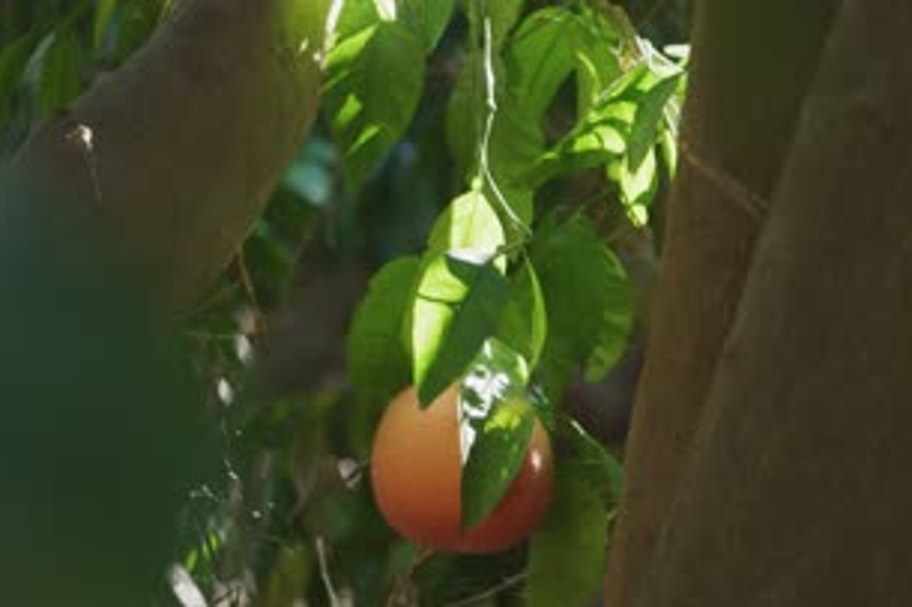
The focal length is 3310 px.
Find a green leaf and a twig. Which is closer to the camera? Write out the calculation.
Green leaf: pixel (494, 429), depth ≈ 126.8 cm
Twig: pixel (333, 602), depth ≈ 163.9 cm
Depths: 126.8 < 163.9
Closer to the camera: green leaf
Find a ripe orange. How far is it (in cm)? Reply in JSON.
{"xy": [441, 479], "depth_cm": 141.9}
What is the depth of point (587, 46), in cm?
138.0
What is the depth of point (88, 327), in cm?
68.4
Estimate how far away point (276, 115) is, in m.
1.137
